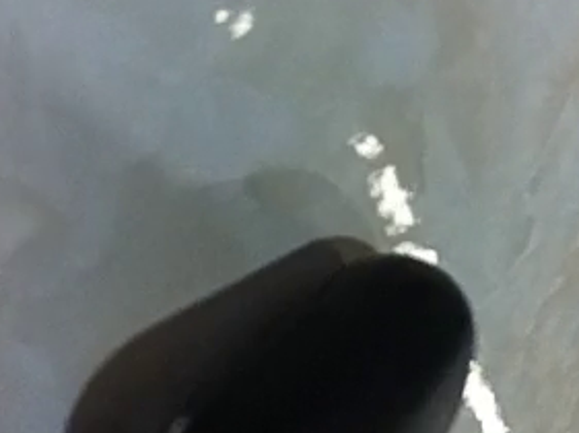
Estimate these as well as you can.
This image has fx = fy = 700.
How far back from the lens is the surface at (567, 21)? I need it in metres.
Approximately 0.142 meters.
Give me the range from the camera to the surface at (402, 279). I need it in metres.
0.096 meters or so.
does the camera sit more than 0.3 meters from the surface at (425, 110)
Answer yes or no.
no
Estimate the distance between the camera and the surface at (134, 1). I need it in metres.
That's 0.080 meters.
How far into the scene is the surface at (33, 295), counting from the camera? I need it in metres.
It's about 0.081 meters away.
the depth at the surface at (382, 3)? I need it in metres.
Roughly 0.105 meters.
Is the surface at (376, 225) nearer than 0.2 meters to the camera or not? Answer yes or no.
yes
